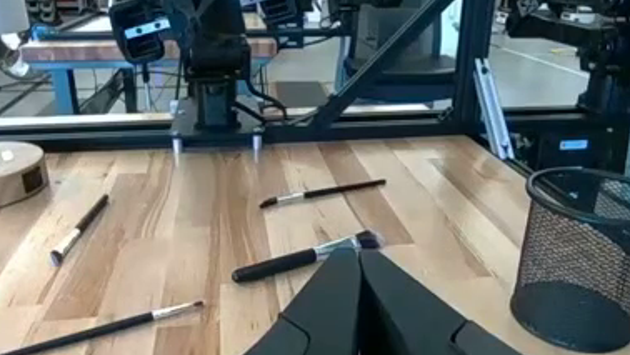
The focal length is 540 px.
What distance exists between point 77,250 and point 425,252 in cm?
30.8

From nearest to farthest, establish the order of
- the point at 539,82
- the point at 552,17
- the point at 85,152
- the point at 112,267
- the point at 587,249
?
1. the point at 587,249
2. the point at 112,267
3. the point at 85,152
4. the point at 552,17
5. the point at 539,82

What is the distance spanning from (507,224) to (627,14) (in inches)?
17.53

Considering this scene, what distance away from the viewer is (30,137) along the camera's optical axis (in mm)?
718

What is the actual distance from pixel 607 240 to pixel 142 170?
510 mm

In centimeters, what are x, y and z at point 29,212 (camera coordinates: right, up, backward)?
(-29.1, -3.6, -54.8)

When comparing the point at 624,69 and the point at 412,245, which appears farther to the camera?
the point at 624,69

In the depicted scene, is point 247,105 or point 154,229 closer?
point 154,229

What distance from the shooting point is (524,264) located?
0.381m

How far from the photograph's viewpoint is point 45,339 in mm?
364

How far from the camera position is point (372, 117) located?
2.711ft

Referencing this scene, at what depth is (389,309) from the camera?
8.0 centimetres

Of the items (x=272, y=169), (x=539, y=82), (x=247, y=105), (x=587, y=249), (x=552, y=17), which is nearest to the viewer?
(x=587, y=249)

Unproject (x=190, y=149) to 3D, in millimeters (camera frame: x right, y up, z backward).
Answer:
(-167, 38, -729)

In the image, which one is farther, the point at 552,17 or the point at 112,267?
the point at 552,17

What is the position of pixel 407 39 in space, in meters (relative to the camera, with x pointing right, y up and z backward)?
(0.125, 0.187, -0.733)

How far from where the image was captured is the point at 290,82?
375.6 centimetres

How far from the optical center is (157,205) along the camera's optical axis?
1.846 ft

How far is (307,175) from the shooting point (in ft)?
2.102

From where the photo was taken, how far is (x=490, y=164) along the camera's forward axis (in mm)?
687

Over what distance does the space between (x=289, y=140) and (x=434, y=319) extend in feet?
2.274

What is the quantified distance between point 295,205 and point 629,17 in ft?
1.867

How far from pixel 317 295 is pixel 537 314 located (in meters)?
0.334
